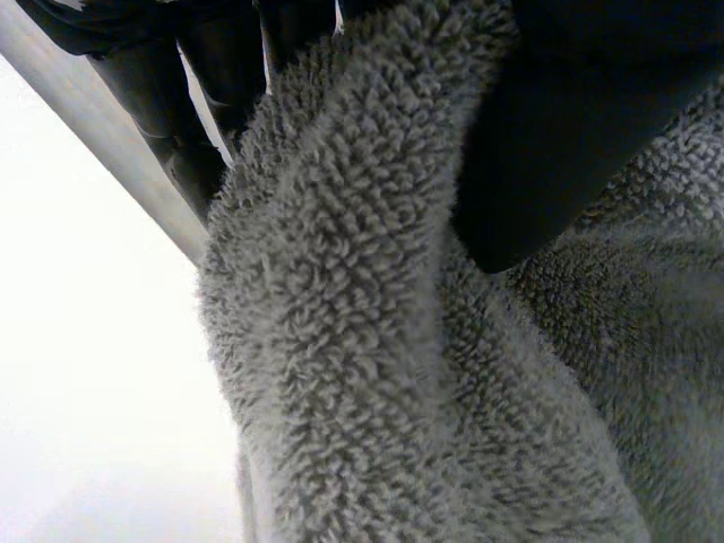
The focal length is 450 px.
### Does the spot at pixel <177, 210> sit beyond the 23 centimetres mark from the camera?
yep

